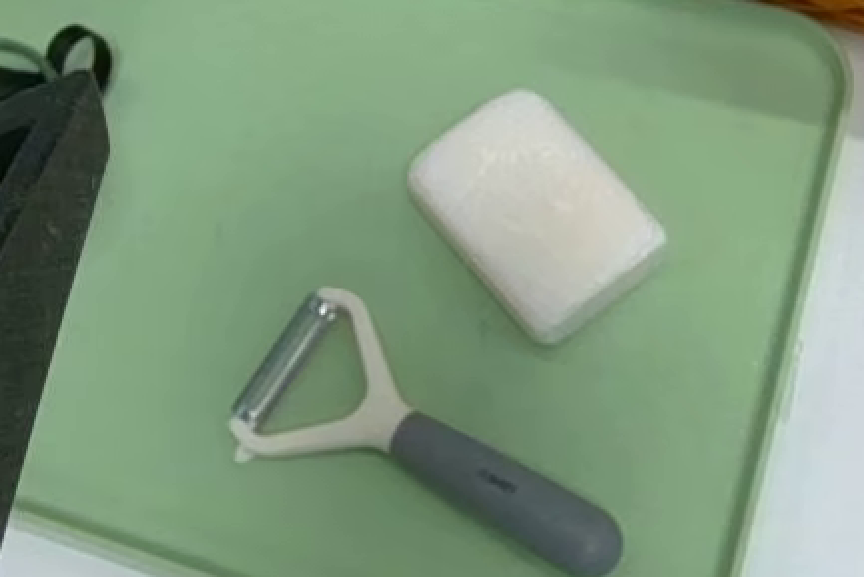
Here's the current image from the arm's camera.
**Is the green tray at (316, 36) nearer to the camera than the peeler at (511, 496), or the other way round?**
The peeler.

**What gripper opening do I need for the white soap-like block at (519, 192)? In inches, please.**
Approx. 2.4in.

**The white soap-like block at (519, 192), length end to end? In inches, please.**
Approx. 3.5in.

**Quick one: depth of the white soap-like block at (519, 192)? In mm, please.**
Approx. 468mm.

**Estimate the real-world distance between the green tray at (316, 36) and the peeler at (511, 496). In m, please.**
Approx. 0.214m.

